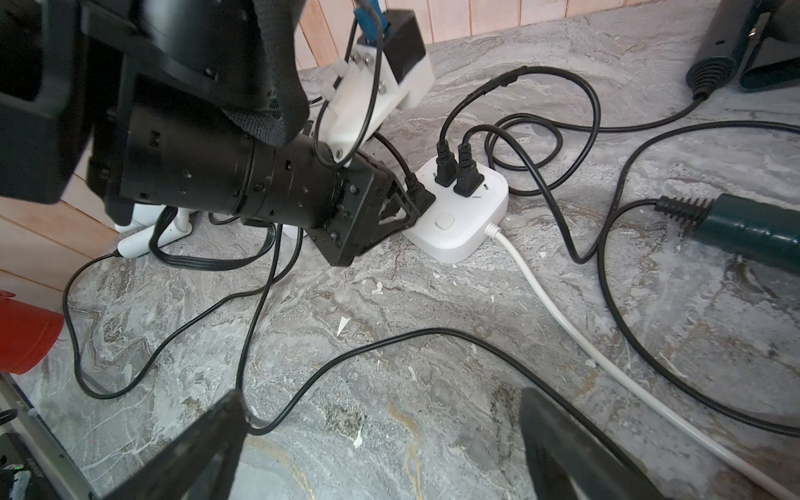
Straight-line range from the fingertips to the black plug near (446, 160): 23 centimeters.
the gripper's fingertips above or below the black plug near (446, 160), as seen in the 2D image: Below.
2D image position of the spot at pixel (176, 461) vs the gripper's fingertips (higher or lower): Lower.
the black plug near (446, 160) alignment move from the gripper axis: Right by 6 centimeters; up by 4 centimeters.
